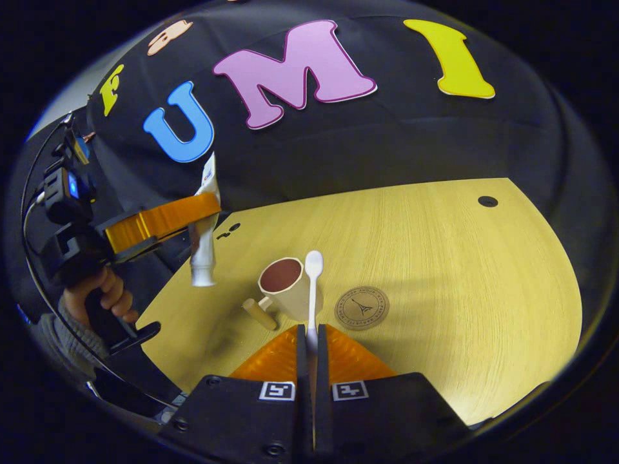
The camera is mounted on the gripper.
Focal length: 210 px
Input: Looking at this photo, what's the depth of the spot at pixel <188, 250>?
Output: 99.6 centimeters.
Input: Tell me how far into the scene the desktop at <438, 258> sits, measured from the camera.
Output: 30.6 centimeters.
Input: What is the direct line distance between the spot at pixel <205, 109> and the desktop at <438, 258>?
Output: 72.5 centimeters.
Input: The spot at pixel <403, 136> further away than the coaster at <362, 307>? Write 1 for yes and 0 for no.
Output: 1
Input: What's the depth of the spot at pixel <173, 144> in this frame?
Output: 57.7 centimeters.
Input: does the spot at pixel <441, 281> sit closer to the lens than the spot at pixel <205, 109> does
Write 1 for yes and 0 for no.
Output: 1
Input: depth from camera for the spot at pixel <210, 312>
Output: 41.8 centimeters.
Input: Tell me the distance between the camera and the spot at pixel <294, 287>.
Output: 26.6 centimeters.
